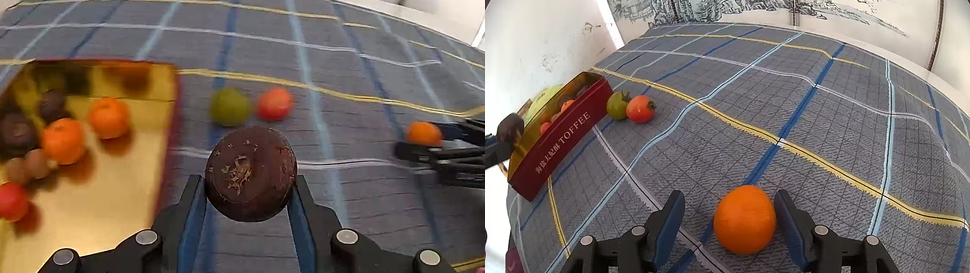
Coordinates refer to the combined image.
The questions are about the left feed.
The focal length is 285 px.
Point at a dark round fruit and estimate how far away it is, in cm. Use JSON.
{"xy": [251, 174], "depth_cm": 10.5}
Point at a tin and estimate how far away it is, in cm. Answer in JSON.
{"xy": [74, 204], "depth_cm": 18.9}
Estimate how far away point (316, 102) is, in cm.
31.4
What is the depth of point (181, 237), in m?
0.08
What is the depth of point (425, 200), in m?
0.23
